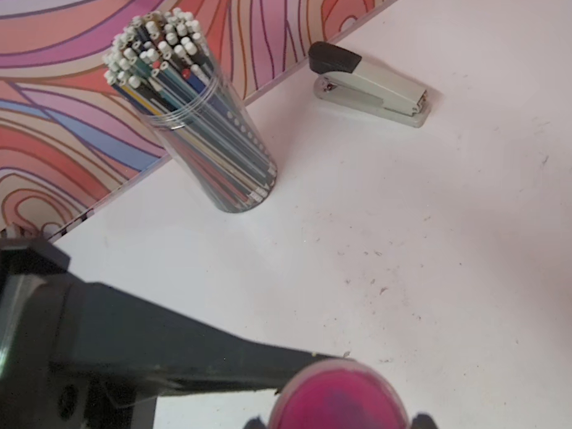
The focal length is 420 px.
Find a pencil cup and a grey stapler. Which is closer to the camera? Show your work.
Pencil cup: pixel (208, 133), depth: about 37.9 cm
Grey stapler: pixel (356, 84), depth: about 47.3 cm
Comparison: 37.9 < 47.3
Closer: pencil cup
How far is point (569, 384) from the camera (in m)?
0.312
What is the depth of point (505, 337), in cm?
33.8
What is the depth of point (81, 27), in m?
0.460
